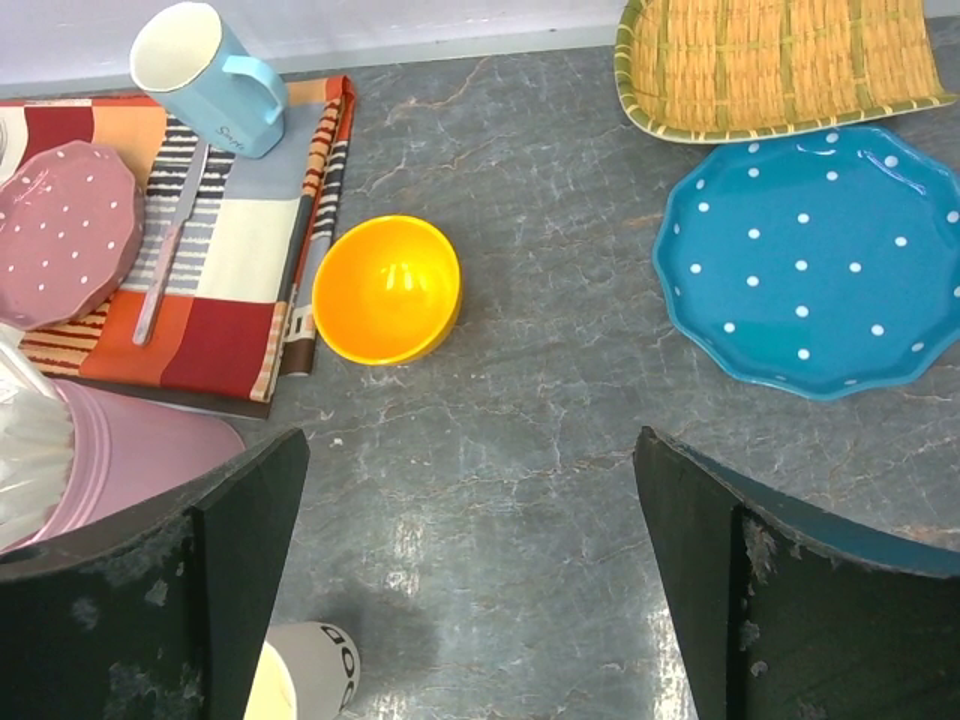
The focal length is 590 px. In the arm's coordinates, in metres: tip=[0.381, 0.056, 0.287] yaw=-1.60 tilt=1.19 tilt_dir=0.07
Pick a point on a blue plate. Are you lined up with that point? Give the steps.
Blue plate: pixel (807, 248)
Spot straight below the gripper: (570, 508)
Offset right in the image ~ 0.172 m
Offset up in the image ~ 0.168 m
Image right, in the arm's axes = (cos(yaw), sin(yaw)) = (cos(-1.60), sin(-1.60)) = (-0.029, -1.000)
Image up, in the arm's axes = (-sin(yaw), cos(yaw)) = (1.000, -0.029)
Move = offset right * image right + offset up * image up = 0.172 * (-0.029, -1.000) + 0.168 * (1.000, -0.029) = (0.163, -0.177) m
New position = tip + move = (0.381, 0.056) + (0.163, -0.177) = (0.544, -0.121) m
Distance to move = sqrt(0.163**2 + (-0.177)**2) = 0.241 m
Lined up (within 0.02 m)? 0.241 >= 0.02, so no
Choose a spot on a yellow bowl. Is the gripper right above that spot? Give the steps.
Yellow bowl: pixel (387, 288)
Spot straight below the gripper: (570, 508)
Offset right in the image ~ -0.127 m
Offset up in the image ~ 0.165 m
Image right, in the arm's axes = (cos(yaw), sin(yaw)) = (cos(-1.60), sin(-1.60)) = (-0.029, -1.000)
Image up, in the arm's axes = (-sin(yaw), cos(yaw)) = (1.000, -0.029)
Move = offset right * image right + offset up * image up = -0.127 * (-0.029, -1.000) + 0.165 * (1.000, -0.029) = (0.169, 0.122) m
New position = tip + move = (0.381, 0.056) + (0.169, 0.122) = (0.550, 0.178) m
Distance to move = sqrt(0.169**2 + 0.122**2) = 0.208 m
Lined up (within 0.02 m)? 0.208 >= 0.02, so no
